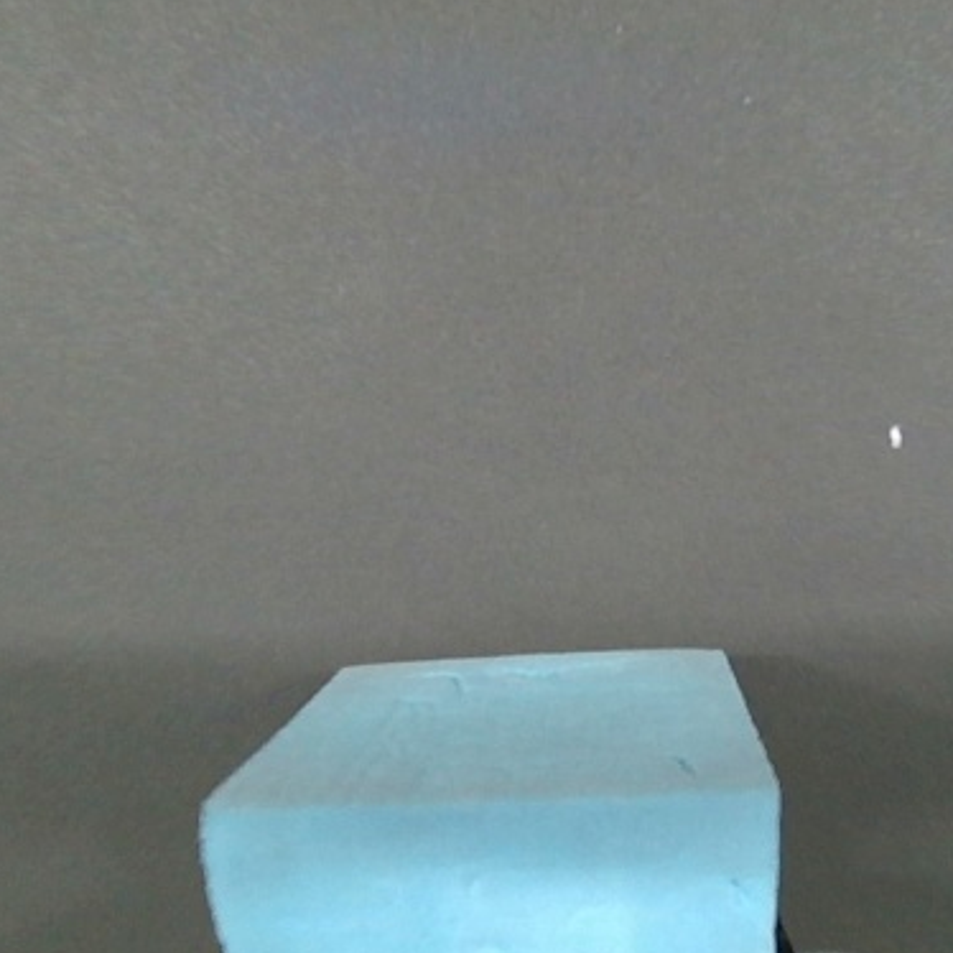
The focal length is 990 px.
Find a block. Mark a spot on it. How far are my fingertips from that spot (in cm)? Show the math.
Where the fingertips would meet: pixel (542, 944), depth ≈ 16.4 cm
Block: pixel (480, 852), depth ≈ 10.3 cm
Forward = object depth − fingertip depth = 10.3 − 16.4 = -6.1 cm
Right of the fingertips ≈ -0.3 cm
Down from the fingertips ≈ -3.3 cm
Distance = √(forward² + right² + down²) = √((-6.1)² + (-0.3)² + (-3.3)²) = 6.9 cm
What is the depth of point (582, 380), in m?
0.17
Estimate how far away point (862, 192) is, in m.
0.16
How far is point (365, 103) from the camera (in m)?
0.16
